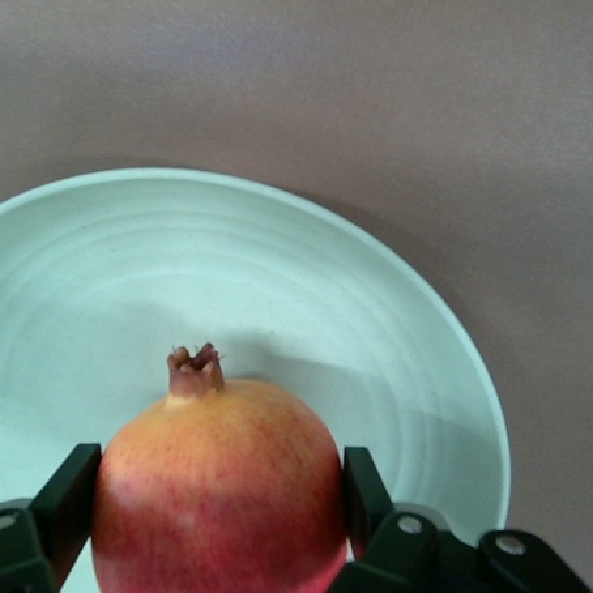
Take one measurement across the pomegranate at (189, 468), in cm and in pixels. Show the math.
True size ≈ 6.7 cm
Edge pixels: (99, 468), (340, 468)
Apparent size = 340 − 99 = 241 px
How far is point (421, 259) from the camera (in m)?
0.17
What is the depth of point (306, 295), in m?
0.17
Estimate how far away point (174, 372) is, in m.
0.15
